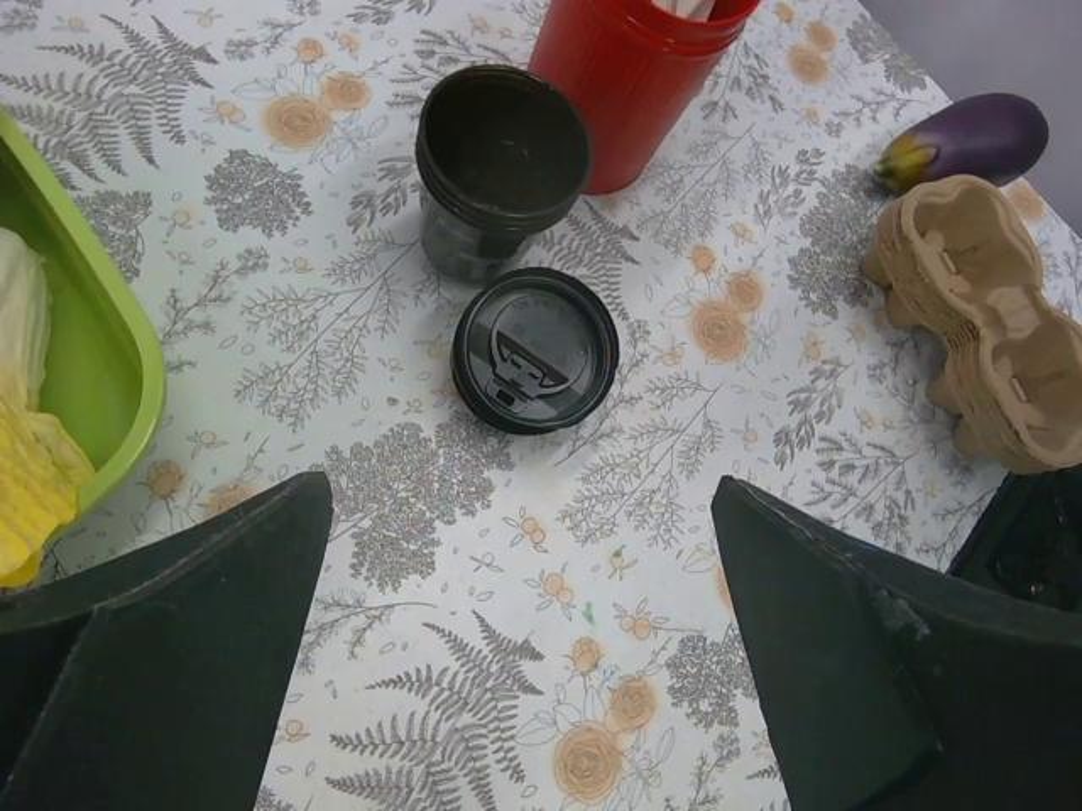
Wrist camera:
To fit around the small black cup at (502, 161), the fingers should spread 9 centimeters.
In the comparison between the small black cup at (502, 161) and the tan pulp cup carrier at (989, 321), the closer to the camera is the small black cup.
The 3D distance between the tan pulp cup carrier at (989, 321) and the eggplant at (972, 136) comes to 16 centimeters.
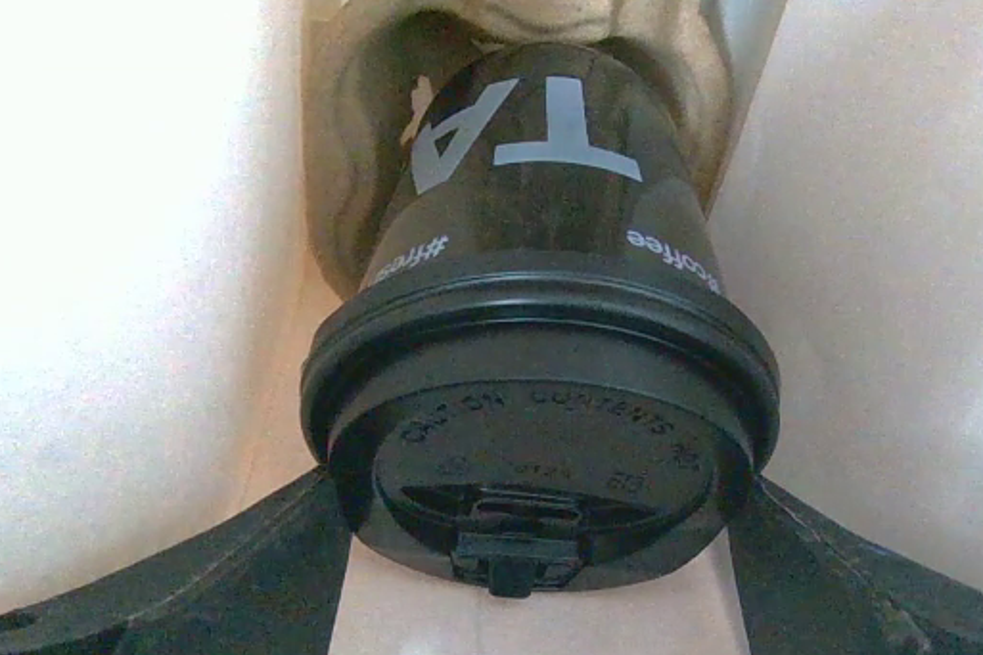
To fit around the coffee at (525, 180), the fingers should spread 8 centimeters.
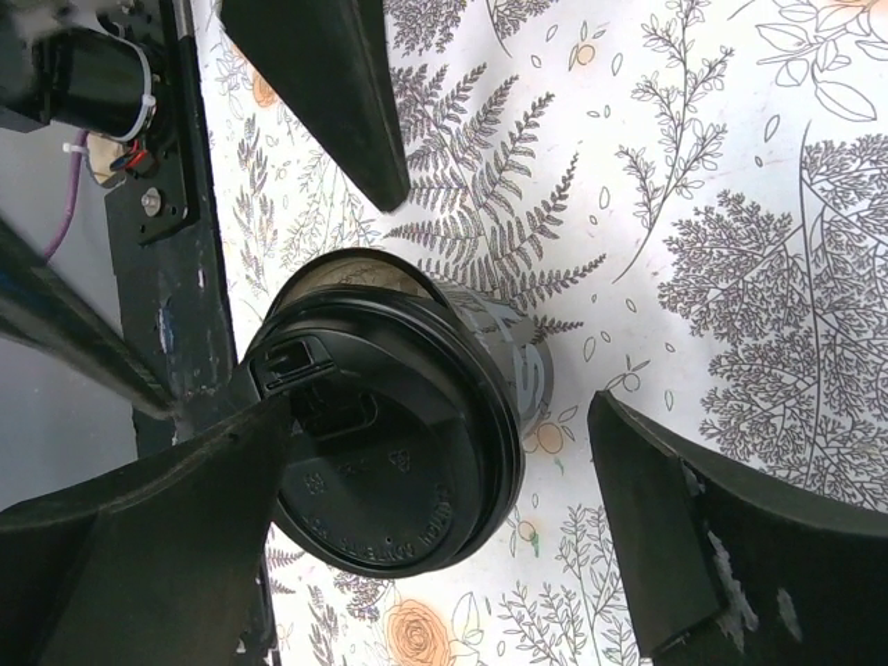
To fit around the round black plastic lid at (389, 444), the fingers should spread 6 centimeters.
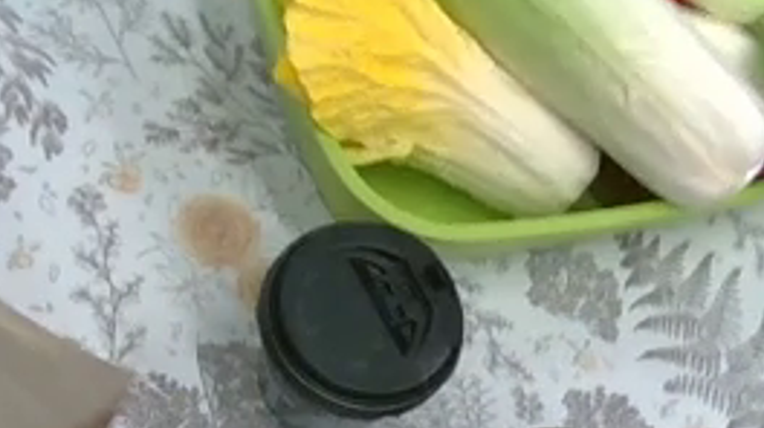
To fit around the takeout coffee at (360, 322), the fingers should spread 9 centimeters.
